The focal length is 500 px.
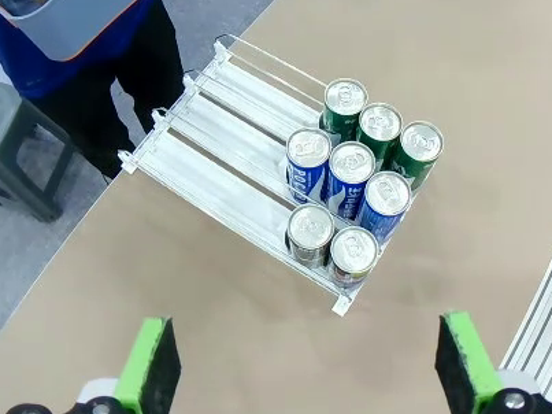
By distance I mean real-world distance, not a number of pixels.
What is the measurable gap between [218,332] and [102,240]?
212 millimetres

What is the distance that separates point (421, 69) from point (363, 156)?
289mm

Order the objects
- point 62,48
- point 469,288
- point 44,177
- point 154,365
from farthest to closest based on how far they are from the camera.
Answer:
point 44,177 → point 469,288 → point 62,48 → point 154,365

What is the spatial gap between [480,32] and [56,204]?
1464 millimetres

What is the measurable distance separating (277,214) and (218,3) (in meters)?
1.581

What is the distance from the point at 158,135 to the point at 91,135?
0.372m

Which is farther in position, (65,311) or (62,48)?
(65,311)

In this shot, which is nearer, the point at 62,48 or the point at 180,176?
the point at 62,48

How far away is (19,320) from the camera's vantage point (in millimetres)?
642

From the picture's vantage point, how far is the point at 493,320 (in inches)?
24.10

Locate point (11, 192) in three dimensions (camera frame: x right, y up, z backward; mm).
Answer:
(-852, 33, -1434)

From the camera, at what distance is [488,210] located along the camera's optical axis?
661 mm

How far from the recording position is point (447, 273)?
637 millimetres

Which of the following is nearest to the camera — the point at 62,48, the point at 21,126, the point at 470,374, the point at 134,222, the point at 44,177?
the point at 470,374

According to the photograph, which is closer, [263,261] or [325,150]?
[325,150]

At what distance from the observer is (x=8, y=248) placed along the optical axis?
1.611 meters

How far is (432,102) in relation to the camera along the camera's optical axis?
719mm

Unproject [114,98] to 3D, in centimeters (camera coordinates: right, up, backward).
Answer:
(-62.1, 40.6, -178.3)

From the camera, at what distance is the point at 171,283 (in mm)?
652

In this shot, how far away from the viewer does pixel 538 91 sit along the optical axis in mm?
719

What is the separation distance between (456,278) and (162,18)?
760mm

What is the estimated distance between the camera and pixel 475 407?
0.101m

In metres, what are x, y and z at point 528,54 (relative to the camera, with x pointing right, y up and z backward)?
(0.432, 0.259, -0.742)
